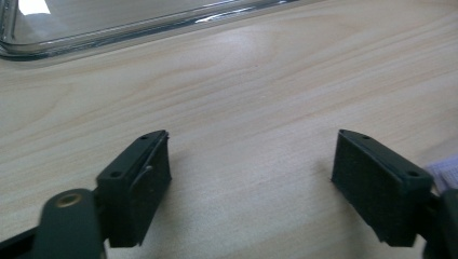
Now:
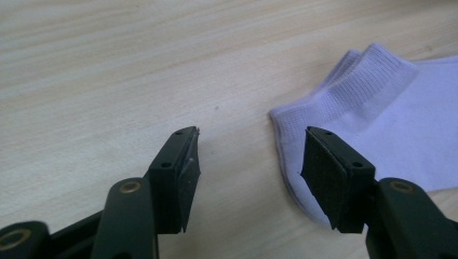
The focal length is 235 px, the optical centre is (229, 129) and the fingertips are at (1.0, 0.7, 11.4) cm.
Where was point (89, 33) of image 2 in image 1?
[215, 92]
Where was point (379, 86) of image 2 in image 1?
out of view
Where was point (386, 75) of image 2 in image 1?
out of view
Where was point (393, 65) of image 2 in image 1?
out of view
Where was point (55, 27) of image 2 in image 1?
[186, 89]
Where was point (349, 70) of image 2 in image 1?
out of view
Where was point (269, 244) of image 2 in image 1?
out of view
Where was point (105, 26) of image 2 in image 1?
[229, 85]
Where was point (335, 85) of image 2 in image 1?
out of view
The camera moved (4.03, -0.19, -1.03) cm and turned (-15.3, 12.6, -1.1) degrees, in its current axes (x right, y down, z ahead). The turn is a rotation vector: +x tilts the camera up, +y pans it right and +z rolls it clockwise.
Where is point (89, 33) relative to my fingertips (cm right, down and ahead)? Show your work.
Match in image 1: (215, 92)
Lens distortion: small
Corrected for the turn = (215, 92) rotated by (15.3, -12.6, 1.1) degrees = (159, 19)
Disparity in x = 159 - 89 = 70 px
Pixels from centre = 159 - 229 = -70 px
Depth = (focal length * move right - pixels from centre * move ahead) / disparity = (235 * 4.03 - (-70) * (-1.03)) / 70 = (947.05 - 72.1) / 70 = 874.95 / 70 = 12.5 cm
Right of the camera = (x - centre x) * depth / focal length = (89 - 229) * 12.5 / 235 = -7.4 cm
Down from the camera = (y - centre y) * depth / focal length = (33 - 129) * 12.5 / 235 = -5.1 cm
From the fingertips = (right, down, depth) - fingertips = (-7.4, -5.1, 12.5) - (1.0, 0.7, 11.4) = (-8.4, -5.8, 1.1) cm
If I closed now, would that point be between the fingertips? no
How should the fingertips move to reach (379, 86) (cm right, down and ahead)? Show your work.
Match in image 1: out of view, so can't triangulate
Depth by eye: about 13.9 cm
Right of the camera = (x - centre x) * depth / focal length = (379 - 229) * 13.9 / 235 = 8.9 cm
Down from the camera = (y - centre y) * depth / focal length = (86 - 129) * 13.9 / 235 = -2.5 cm
From the fingertips = (right, down, depth) - fingertips = (8.9, -2.5, 13.9) - (1.0, 0.7, 11.4) = (7.9, -3.2, 2.5) cm
If I closed now, would that point be between the fingertips? no
